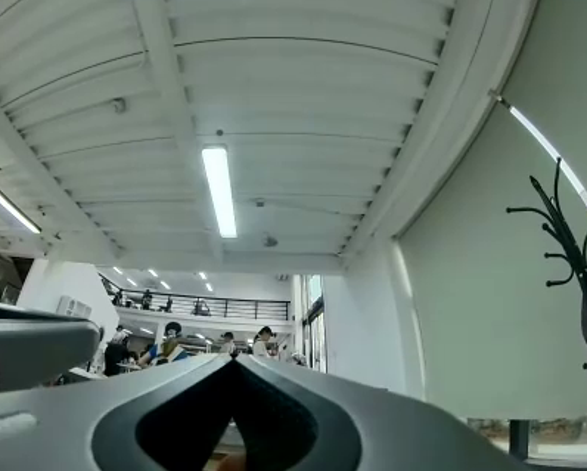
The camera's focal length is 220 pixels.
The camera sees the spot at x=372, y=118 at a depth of 1.73 metres.
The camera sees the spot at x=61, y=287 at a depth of 3.11 metres.
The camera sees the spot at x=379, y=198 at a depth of 2.46 metres.
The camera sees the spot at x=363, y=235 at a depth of 2.87 metres.
